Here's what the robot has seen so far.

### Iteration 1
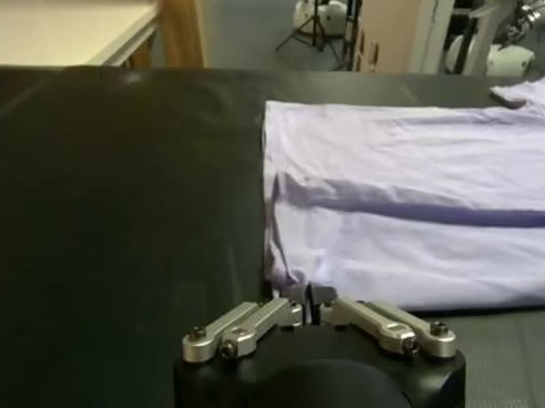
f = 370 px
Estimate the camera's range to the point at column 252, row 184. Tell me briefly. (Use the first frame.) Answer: The camera is 13.2 in from the point at column 252, row 184.

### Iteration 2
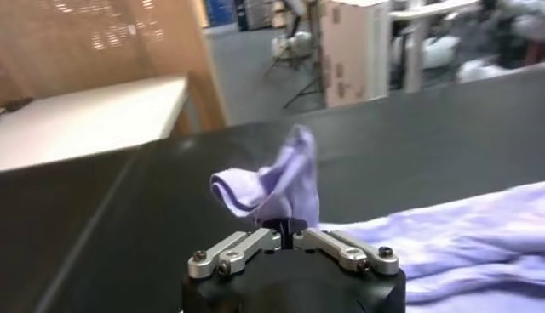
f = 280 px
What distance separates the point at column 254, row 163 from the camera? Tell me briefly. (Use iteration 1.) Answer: Approximately 14.0 in.
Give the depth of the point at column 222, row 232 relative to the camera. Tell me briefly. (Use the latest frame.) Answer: The camera is 16.9 in from the point at column 222, row 232.
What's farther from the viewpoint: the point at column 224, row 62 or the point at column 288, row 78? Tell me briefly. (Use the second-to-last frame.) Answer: the point at column 224, row 62
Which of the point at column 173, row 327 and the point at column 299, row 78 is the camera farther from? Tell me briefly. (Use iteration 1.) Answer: The point at column 299, row 78 is more distant.
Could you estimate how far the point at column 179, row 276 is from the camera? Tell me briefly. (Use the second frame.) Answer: 14.3 in or so.
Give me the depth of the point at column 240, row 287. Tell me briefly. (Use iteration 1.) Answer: 10.7 in, roughly.
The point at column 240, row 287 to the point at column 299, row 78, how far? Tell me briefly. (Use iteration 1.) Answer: Straight line: 12.5 in.
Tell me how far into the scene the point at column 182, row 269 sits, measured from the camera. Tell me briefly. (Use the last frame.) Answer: The camera is 14.6 in from the point at column 182, row 269.
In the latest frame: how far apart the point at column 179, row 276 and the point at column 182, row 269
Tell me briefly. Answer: It comes to 0.4 in.
